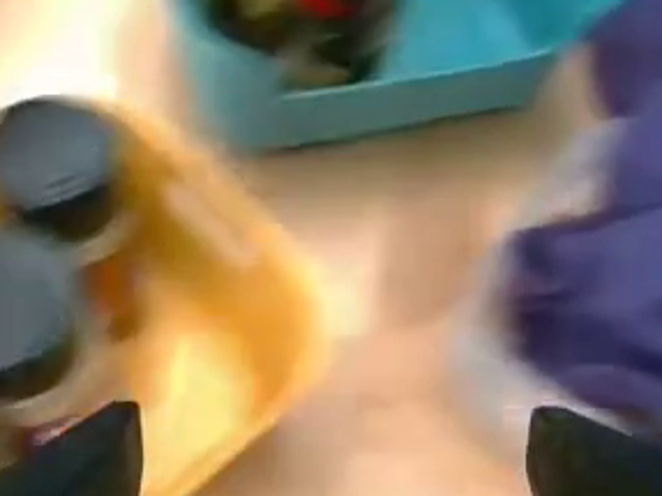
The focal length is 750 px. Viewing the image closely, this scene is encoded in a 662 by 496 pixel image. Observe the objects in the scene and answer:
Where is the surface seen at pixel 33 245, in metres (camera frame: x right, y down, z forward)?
(-0.083, -0.001, 0.201)

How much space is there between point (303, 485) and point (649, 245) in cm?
15.7

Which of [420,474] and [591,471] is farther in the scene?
[420,474]

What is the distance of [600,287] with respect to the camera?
0.28 metres

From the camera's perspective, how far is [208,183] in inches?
10.29

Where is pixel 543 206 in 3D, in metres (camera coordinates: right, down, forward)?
(0.097, -0.018, 0.361)

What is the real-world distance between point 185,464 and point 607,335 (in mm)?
164

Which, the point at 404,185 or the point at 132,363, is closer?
the point at 132,363

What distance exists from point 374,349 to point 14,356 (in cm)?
17.3

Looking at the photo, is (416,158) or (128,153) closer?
(128,153)

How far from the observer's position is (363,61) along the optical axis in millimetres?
349

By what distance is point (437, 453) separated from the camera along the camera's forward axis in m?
0.30

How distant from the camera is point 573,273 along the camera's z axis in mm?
286

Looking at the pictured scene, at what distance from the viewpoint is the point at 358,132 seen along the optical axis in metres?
0.37

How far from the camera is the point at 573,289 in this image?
0.934 ft

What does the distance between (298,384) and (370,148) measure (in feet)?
0.58

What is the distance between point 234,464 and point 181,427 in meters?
0.03

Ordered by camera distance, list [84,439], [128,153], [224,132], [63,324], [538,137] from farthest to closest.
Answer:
[538,137]
[224,132]
[128,153]
[63,324]
[84,439]

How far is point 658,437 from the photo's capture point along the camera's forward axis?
257 millimetres

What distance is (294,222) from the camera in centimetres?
35.4

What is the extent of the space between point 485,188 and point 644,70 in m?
0.10

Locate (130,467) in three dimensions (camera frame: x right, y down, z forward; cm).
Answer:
(-2.6, 2.8, 9.2)

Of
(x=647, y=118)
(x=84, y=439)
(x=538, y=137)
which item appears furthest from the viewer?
(x=538, y=137)
